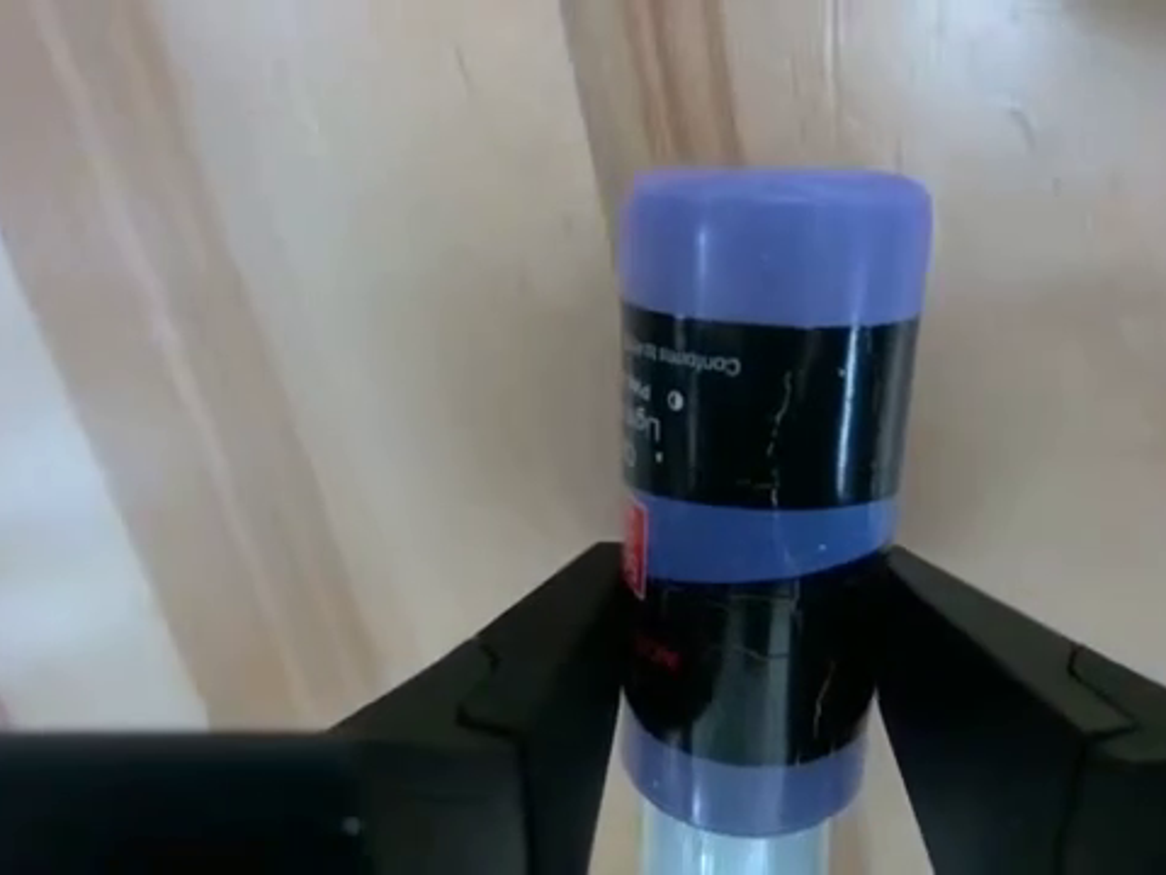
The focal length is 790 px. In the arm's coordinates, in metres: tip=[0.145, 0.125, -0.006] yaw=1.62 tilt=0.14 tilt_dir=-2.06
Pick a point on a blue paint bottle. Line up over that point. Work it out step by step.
Blue paint bottle: at (773, 416)
Where the gripper would land: (749, 573)
Error right in the picture ≈ 0.002 m
Error up in the picture ≈ 0.029 m
Picture right, in the arm's axes = (cos(yaw), sin(yaw)) = (cos(1.62), sin(1.62)) = (-0.049, 0.999)
Picture up, in the arm's axes = (-sin(yaw), cos(yaw)) = (-0.999, -0.049)
Move = error right × picture right + error up × picture up = 0.002 × (-0.049, 0.999) + 0.029 × (-0.999, -0.049) = (-0.029, 0.001) m
Goal = tip + move = (0.145, 0.125) + (-0.029, 0.001) = (0.116, 0.126) m
Distance to move = √((-0.029)² + 0.001²) = 0.029 m
Already lined up (within 0.02 m)? 0.029 ≥ 0.02, so no
